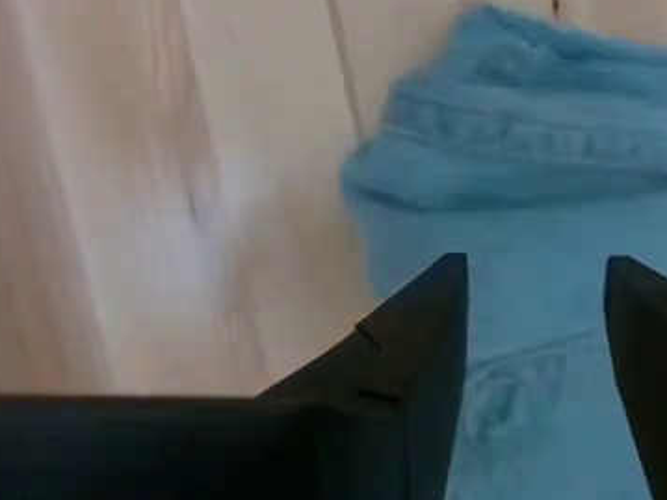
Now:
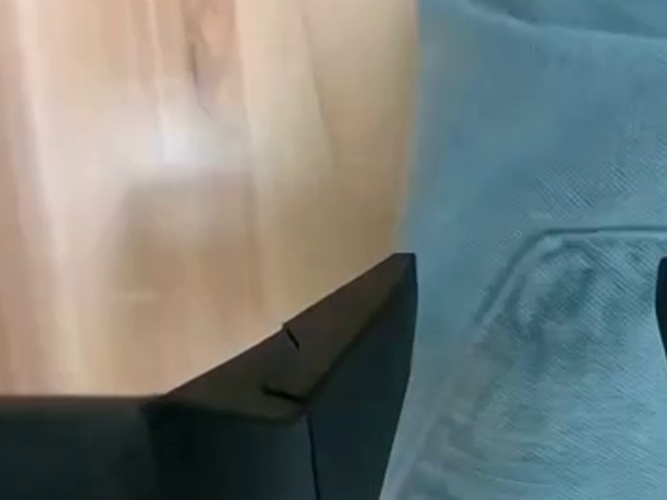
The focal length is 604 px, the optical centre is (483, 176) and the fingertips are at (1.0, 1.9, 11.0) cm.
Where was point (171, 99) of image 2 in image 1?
[182, 242]
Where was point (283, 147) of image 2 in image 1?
[270, 291]
